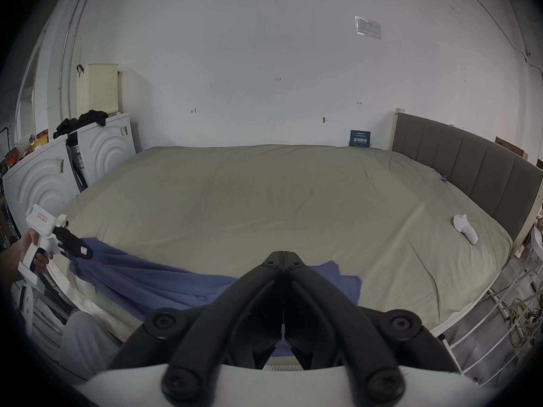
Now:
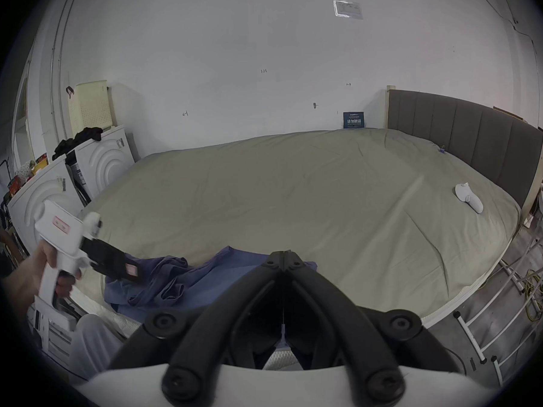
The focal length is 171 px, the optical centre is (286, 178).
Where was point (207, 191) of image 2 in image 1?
[211, 196]
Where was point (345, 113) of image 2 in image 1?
[352, 131]
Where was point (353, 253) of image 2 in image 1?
[356, 275]
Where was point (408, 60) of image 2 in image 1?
[420, 85]
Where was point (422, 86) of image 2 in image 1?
[429, 112]
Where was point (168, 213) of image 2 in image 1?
[169, 214]
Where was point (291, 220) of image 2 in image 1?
[298, 237]
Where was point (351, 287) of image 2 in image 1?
hidden
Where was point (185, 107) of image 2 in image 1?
[194, 104]
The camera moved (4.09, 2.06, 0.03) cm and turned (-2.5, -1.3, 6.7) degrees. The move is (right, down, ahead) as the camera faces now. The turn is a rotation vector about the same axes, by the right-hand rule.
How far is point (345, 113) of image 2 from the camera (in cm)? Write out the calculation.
In image 1: (352, 131)
Lens distortion: too large to triangulate
Depth ≈ 119.6 cm
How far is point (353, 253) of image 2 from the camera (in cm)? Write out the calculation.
In image 1: (356, 275)
Lens distortion: too large to triangulate
Depth ≈ 29.8 cm
